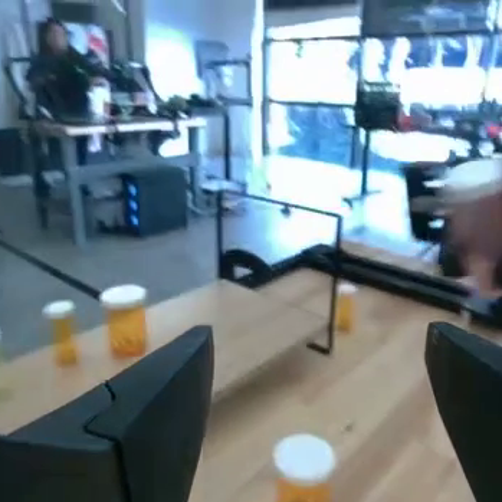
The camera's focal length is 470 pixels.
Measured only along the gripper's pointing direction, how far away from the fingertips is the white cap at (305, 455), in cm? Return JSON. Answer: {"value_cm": 17.6}
